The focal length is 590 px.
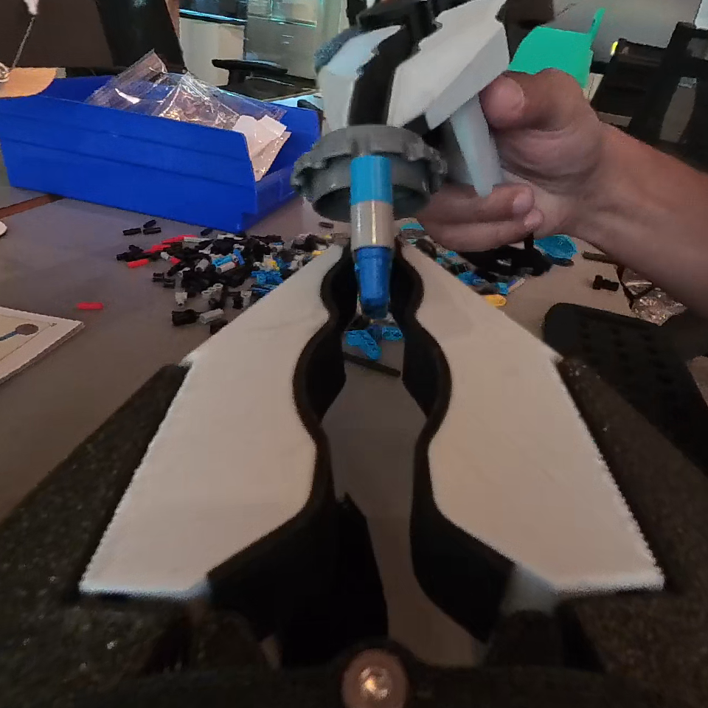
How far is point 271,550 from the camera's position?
0.070 metres

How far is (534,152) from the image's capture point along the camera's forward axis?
244 millimetres

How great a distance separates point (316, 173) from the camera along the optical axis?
144 millimetres

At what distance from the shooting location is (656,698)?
5.3cm

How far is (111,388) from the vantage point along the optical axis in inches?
13.75

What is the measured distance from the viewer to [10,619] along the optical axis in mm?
65

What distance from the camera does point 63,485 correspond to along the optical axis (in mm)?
78

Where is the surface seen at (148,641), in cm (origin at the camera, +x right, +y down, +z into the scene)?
(-2.0, 2.7, 6.2)

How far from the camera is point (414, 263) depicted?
120 millimetres

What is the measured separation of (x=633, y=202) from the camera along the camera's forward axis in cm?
28.0
